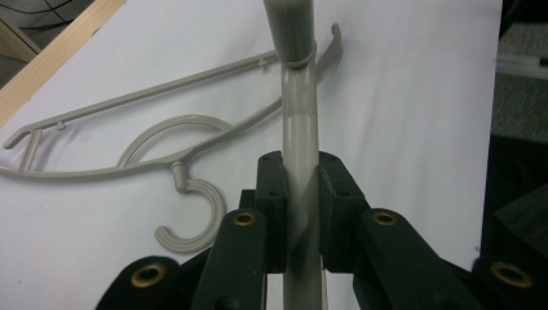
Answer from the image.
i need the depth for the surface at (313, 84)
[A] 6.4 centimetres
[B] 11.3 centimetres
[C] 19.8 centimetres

B

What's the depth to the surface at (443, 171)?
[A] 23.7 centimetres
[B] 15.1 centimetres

A

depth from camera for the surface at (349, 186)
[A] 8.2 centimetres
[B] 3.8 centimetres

A

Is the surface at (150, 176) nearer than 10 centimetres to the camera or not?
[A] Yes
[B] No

B

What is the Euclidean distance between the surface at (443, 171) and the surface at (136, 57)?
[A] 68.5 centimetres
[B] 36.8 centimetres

B

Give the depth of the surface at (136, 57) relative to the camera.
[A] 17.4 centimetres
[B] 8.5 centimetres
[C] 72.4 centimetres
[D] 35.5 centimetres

D

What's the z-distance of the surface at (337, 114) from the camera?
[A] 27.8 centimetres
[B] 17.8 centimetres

A

